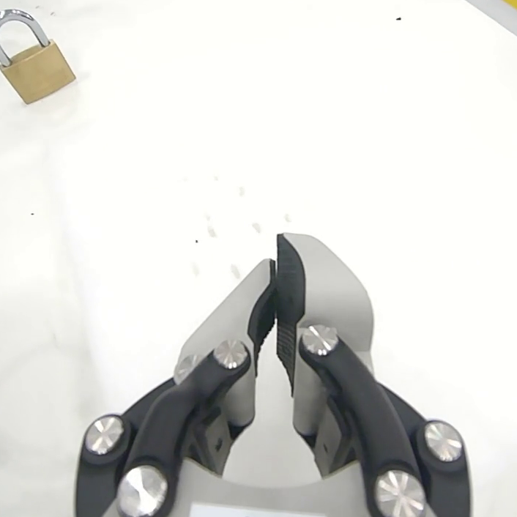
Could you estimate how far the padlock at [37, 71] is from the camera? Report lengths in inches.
10.4 inches

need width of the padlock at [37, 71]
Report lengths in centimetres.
4.2 centimetres

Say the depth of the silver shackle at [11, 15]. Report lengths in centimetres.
23.1 centimetres

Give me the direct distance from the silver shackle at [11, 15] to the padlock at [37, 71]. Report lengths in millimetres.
41 millimetres

